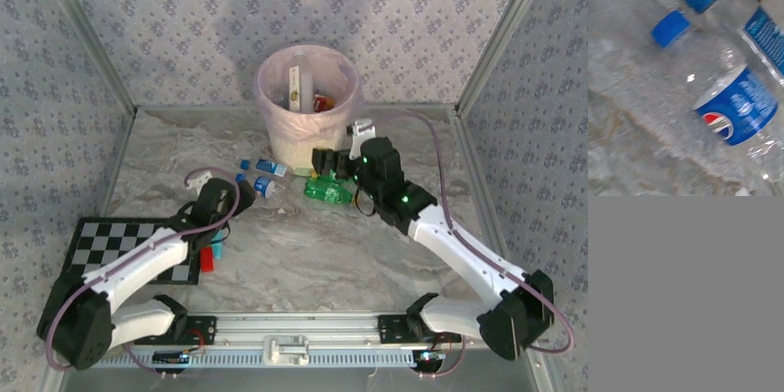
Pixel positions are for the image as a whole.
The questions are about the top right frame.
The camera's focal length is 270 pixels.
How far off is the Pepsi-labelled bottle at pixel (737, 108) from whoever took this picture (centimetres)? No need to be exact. 20
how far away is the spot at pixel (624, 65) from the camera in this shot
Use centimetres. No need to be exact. 22
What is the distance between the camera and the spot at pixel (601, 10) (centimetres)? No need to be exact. 22
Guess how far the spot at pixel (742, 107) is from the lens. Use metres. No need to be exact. 0.20
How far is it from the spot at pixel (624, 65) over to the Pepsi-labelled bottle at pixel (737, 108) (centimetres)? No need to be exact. 10
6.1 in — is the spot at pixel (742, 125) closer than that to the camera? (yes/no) No.
